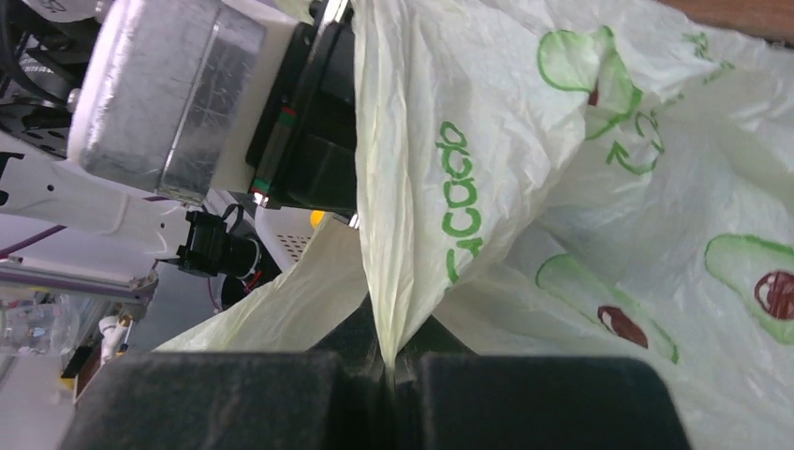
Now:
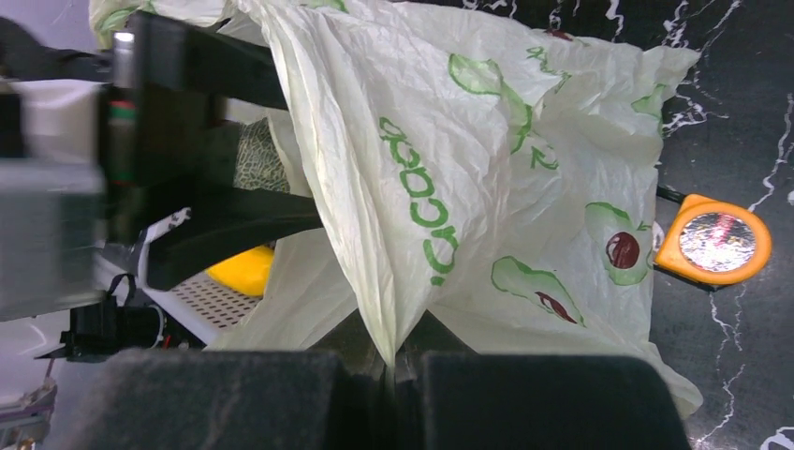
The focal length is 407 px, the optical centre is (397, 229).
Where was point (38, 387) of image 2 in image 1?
[145, 276]
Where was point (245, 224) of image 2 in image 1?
moved
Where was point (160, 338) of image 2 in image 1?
[252, 271]
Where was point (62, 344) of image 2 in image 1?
[177, 256]
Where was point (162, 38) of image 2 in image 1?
moved
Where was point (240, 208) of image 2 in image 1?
hidden
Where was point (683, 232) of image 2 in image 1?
out of view
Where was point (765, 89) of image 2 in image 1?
out of view
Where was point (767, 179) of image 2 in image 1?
out of view
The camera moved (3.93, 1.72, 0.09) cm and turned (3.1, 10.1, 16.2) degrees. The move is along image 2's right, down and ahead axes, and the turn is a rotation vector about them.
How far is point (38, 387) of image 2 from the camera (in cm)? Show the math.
Match in image 1: (145, 276)
Lens distortion: small
With the camera's turn undone = (145, 276) rotated by (-3.1, -10.1, -16.2) degrees = (60, 397)
Disparity in x = 60 - 38 = 22 px
Pixels from centre = 60 - 397 = -337 px
Depth = (focal length * move right - pixels from centre * move ahead) / disparity = (407 * 3.93 - (-337) * 0.09) / 22 = (1599.51 - (-30.33)) / 22 = 1629.84 / 22 = 74.1 cm
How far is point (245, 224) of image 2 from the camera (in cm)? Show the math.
Match in image 1: it moved, so can't triangulate
Depth by eye ~ 18.9 cm
